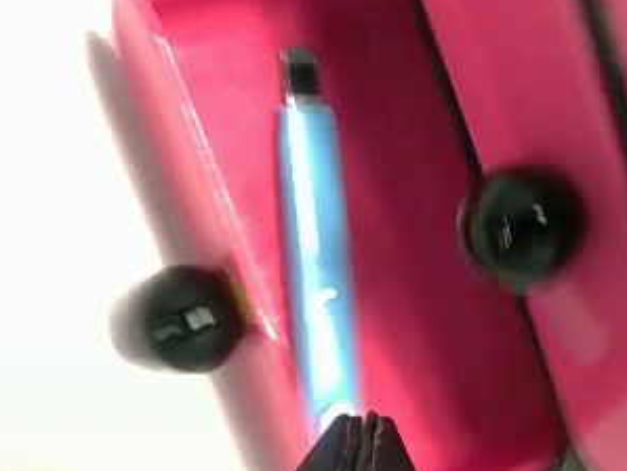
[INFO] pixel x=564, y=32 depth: 17.8 cm.
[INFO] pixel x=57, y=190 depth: 24.9 cm.
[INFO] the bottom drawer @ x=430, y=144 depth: 26.3 cm.
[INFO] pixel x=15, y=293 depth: 24.2 cm.
